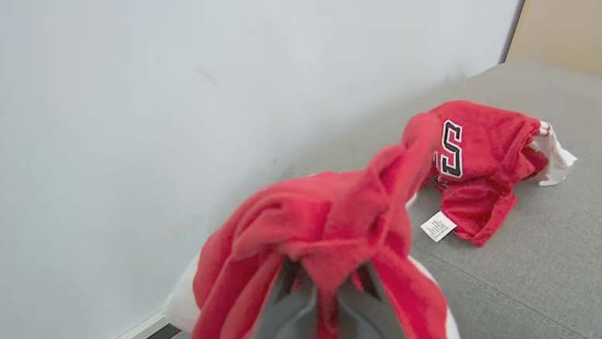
**What distance is there between point (16, 23) and point (184, 128), in cm? Digits only.**
21.9

**If I'm looking through this camera, how far away is the wall at (53, 112), in cm? Digits only.**
41.4

**What's the camera depth reading for the striped garment at (316, 228), in cm? Digits only.**
10.2

**What's the camera's distance to the seat at (581, 267), in cm? Digits only.**
37.2

**How far does point (64, 161) lie from the point of view of this shot, in cm? Digits only.**
43.7

**Of the two, point (26, 319) and point (432, 23), which one is farther back?**
point (432, 23)

**i need the depth for point (184, 128)
Report lengths in cm. Digits only.**
54.5

**Guess how far point (16, 23) is from the lens. Report lengths in cm. Digits only.**
36.6

